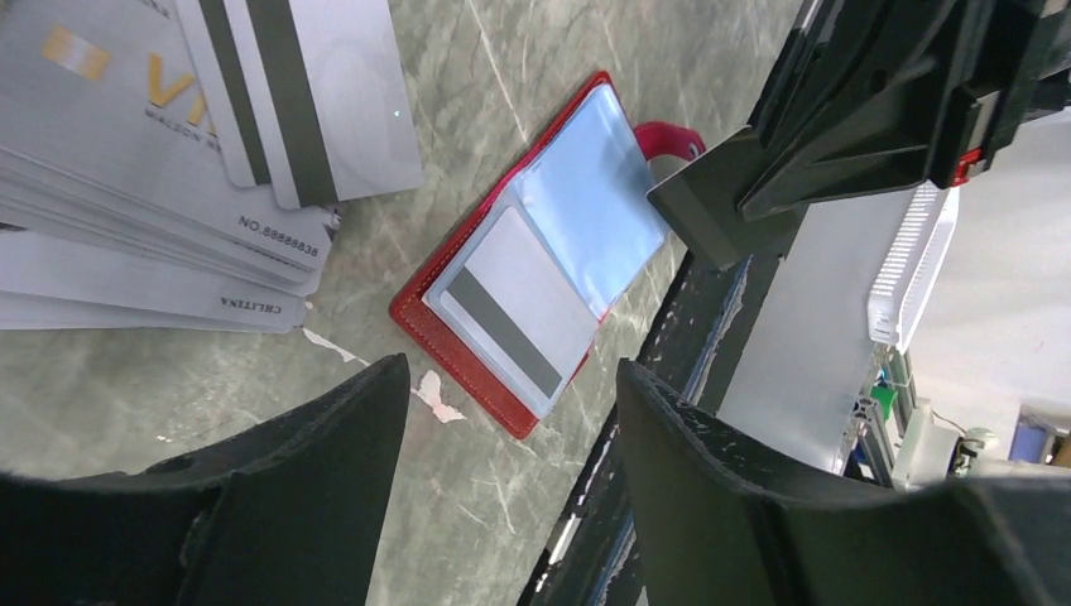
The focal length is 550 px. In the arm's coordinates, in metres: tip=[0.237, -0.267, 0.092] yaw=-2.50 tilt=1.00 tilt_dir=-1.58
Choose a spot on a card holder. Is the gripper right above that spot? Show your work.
Card holder: at (503, 303)
Where the gripper would land: (371, 325)
Gap right in the picture ≈ 0.058 m
Gap up in the picture ≈ 0.004 m
Picture right, in the arm's axes = (cos(yaw), sin(yaw)) = (cos(-2.50), sin(-2.50)) = (-0.801, -0.598)
Picture up, in the arm's axes = (-sin(yaw), cos(yaw)) = (0.598, -0.801)
Move = gap right * picture right + gap up * picture up = 0.058 * (-0.801, -0.598) + 0.004 * (0.598, -0.801) = (-0.044, -0.038) m
Goal = tip + move = (0.237, -0.267) + (-0.044, -0.038) = (0.193, -0.305) m
Length of the move = sqrt((-0.044)^2 + (-0.038)^2) = 0.058 m
Lined up (within 0.02 m)? 0.058 >= 0.02, so no
